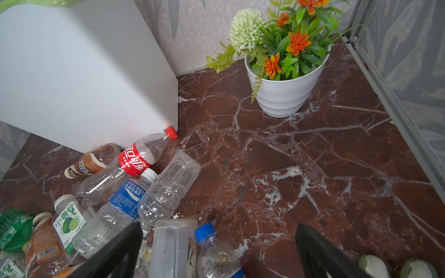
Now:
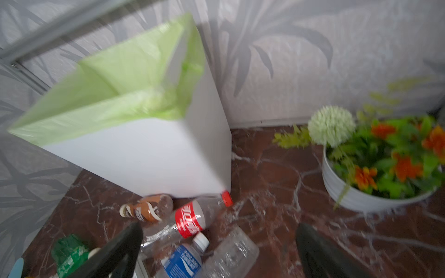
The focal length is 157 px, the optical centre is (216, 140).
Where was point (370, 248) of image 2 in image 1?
[292, 141]
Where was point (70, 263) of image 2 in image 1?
[12, 232]
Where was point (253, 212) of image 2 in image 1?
[198, 141]
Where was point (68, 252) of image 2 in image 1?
[9, 223]
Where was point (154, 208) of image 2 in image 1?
[98, 157]
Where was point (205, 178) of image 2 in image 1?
[140, 109]
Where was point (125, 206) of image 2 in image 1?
[69, 167]
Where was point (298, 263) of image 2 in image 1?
[236, 169]
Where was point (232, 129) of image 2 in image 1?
[178, 76]
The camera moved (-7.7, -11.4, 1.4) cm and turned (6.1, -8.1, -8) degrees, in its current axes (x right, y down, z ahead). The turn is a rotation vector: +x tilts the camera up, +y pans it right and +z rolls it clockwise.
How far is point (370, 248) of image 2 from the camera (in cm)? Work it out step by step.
Match in image 1: (292, 141)
Lens distortion: small, but non-square pixels can throw off triangulation
Depth by eye ≈ 26.7 cm
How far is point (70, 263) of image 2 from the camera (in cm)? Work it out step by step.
Match in image 1: (12, 232)
Lens distortion: small, but non-square pixels can throw off triangulation
Depth by eye ≈ 39.4 cm
